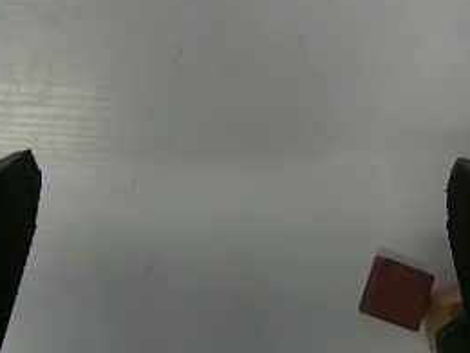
<question>Relative to the dark reddish cube seen at (396, 295), is steering to the left a move toward or away from it?
A) toward
B) away from</question>
<answer>B</answer>
<question>If someone looks at a mirrored copy of this photo, which side, right or left, should they search for the dark reddish cube seen at (396, 295)?
A) left
B) right</question>
<answer>A</answer>
